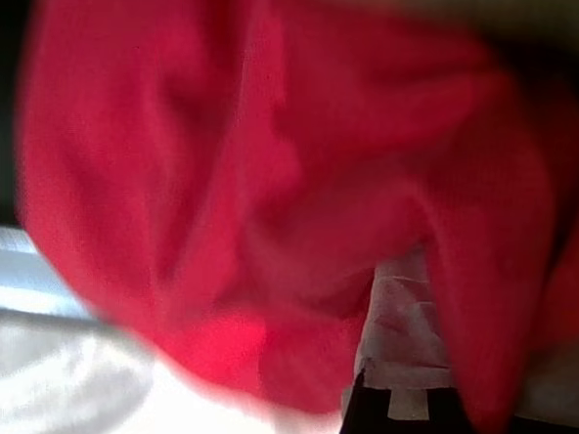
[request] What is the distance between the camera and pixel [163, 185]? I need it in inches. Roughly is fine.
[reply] Approx. 5 in.
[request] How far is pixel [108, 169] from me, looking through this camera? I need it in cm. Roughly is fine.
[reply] Approx. 15 cm.
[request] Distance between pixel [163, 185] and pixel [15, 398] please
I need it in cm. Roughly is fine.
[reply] Approx. 55 cm.
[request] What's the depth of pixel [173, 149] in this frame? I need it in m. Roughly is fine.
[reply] Approx. 0.14 m.
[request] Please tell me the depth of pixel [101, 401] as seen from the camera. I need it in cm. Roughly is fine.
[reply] Approx. 59 cm.
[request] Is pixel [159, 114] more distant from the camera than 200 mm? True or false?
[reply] False.
